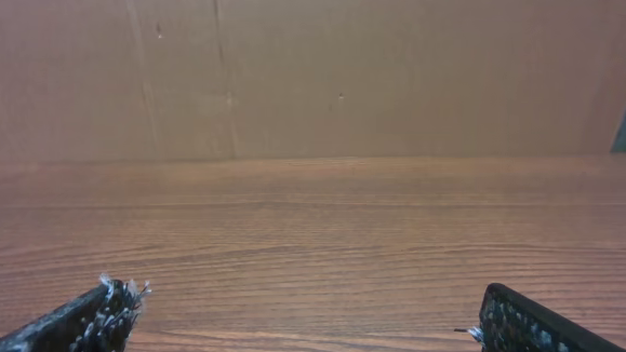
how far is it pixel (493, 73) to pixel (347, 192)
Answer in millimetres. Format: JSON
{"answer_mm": 307}
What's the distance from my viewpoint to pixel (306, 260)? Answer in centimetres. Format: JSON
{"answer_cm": 38.3}
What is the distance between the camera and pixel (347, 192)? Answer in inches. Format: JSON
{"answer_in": 20.1}
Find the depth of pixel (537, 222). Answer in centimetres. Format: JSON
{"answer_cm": 42.5}
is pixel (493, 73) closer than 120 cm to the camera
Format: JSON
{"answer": true}
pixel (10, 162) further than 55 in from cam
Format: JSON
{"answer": false}
